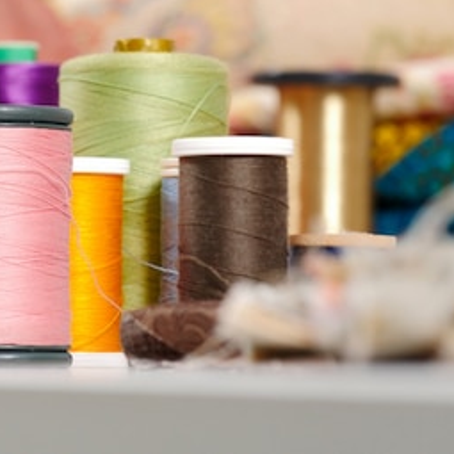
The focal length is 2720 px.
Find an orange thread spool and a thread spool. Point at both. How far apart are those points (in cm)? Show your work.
Orange thread spool: pixel (97, 253), depth ≈ 75.0 cm
Thread spool: pixel (141, 132), depth ≈ 76.7 cm
Difference across the image ≈ 3.6 cm
Depth difference = 76.7 − 75.0 = 1.7 cm
Straight-line distance = √(difference across the image² + depth difference²) = √(3.6² + 1.7²) = 4.0 cm
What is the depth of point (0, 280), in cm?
69.7
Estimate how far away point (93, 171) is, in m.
0.744
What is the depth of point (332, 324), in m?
0.543
